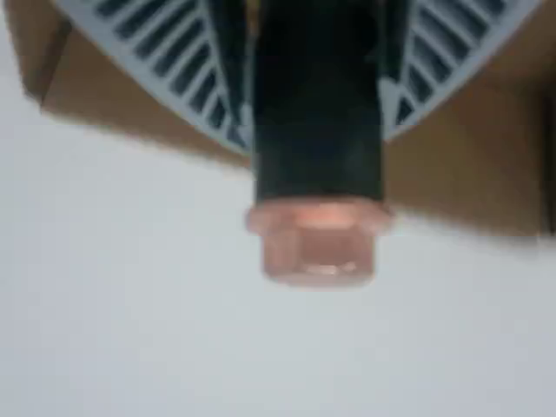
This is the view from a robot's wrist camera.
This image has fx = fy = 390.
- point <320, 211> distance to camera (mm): 111
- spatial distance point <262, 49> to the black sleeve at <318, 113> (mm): 32
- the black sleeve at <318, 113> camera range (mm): 115
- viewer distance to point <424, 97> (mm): 119
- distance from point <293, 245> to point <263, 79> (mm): 54
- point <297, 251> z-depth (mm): 112
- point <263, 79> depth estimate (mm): 125
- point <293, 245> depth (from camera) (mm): 113
